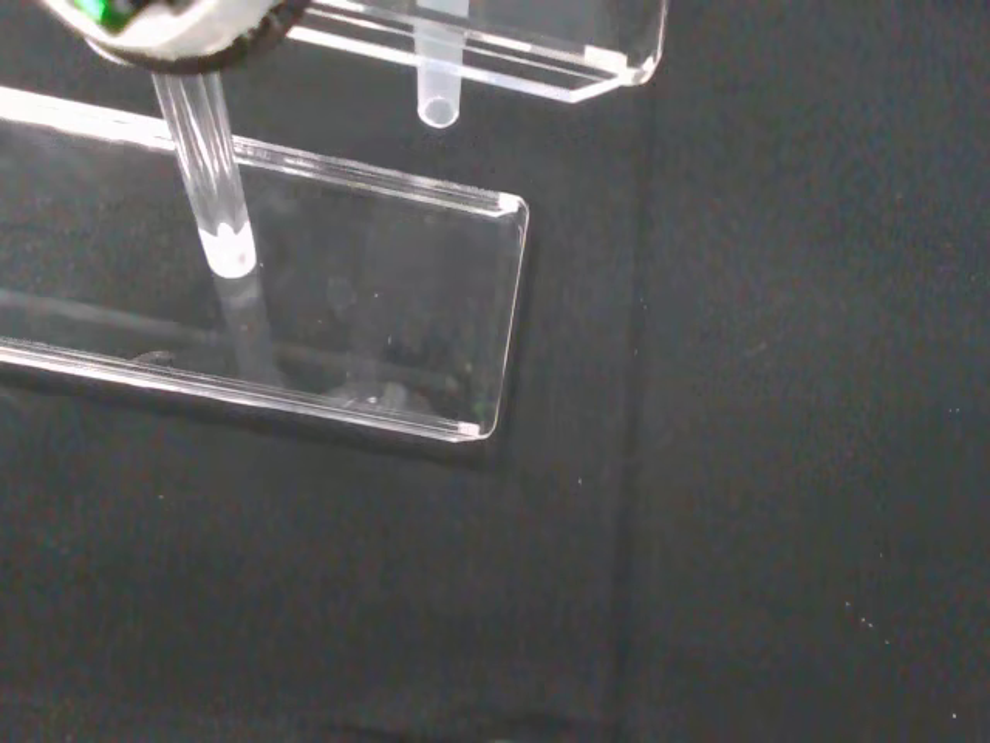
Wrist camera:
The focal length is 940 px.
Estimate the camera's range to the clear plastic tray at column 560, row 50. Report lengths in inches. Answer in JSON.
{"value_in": 6.1}
